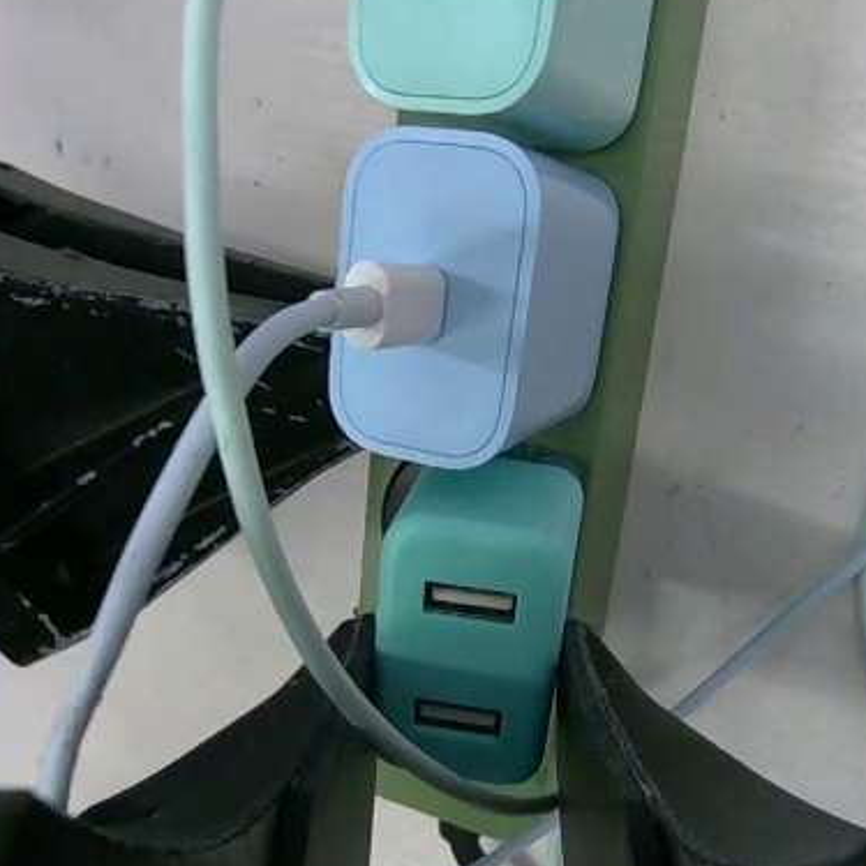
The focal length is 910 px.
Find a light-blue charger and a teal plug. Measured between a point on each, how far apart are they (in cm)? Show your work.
Light-blue charger: pixel (516, 227), depth ~ 11.7 cm
Teal plug: pixel (481, 543), depth ~ 12.5 cm
Difference across the image ~ 4.1 cm
Depth difference = 12.5 - 11.7 = 0.8 cm
Distance = sqrt(difference across the image**2 + depth difference**2) = sqrt(4.1**2 + 0.8**2) = 4.2 cm
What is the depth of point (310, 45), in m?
0.20
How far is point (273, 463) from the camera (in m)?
0.16
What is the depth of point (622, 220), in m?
0.15
